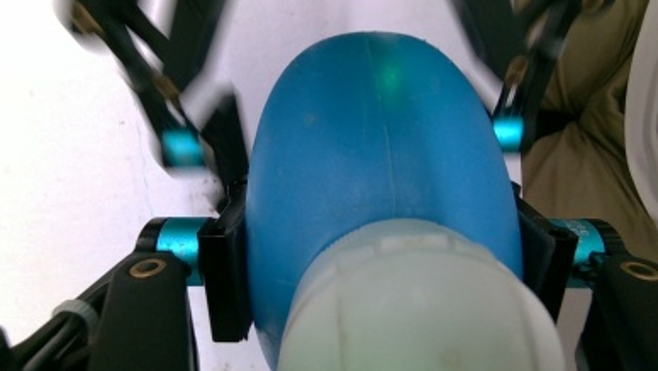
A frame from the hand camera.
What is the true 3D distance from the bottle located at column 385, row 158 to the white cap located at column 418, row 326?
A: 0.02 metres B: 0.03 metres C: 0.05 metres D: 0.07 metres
B
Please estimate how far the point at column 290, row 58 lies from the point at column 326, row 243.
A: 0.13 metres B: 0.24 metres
B
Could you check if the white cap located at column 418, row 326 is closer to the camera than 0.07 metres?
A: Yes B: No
A
